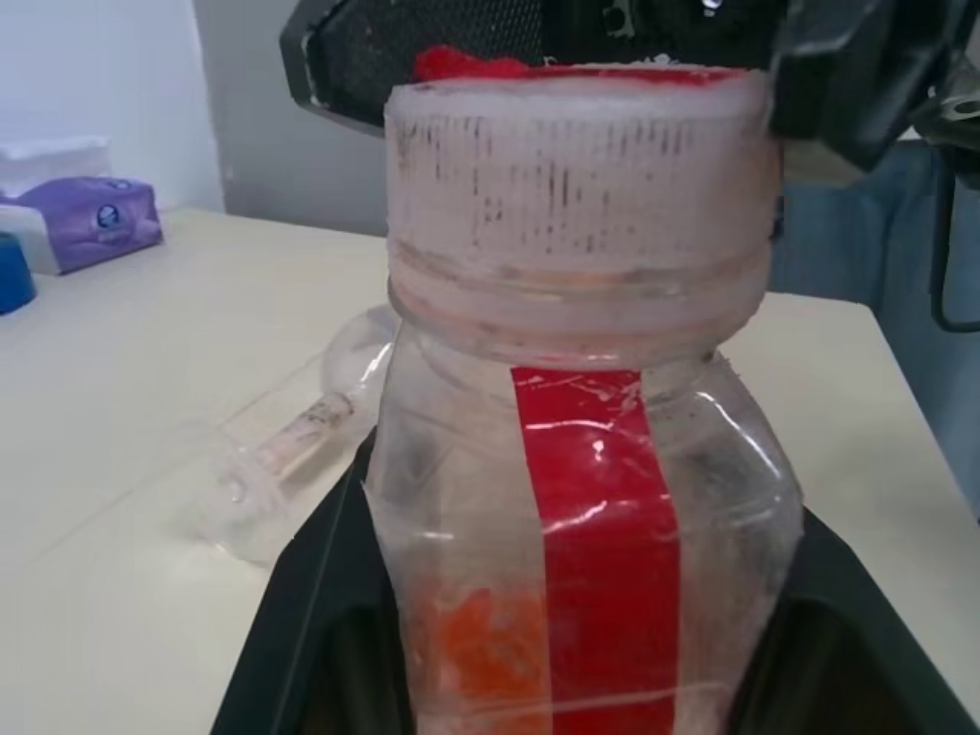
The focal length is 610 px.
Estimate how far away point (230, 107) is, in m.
0.751
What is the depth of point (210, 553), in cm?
26.3
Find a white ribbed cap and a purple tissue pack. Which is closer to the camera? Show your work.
White ribbed cap: pixel (576, 215), depth: about 5.5 cm
Purple tissue pack: pixel (72, 222), depth: about 53.6 cm
Depths: 5.5 < 53.6
Closer: white ribbed cap
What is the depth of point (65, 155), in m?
0.559
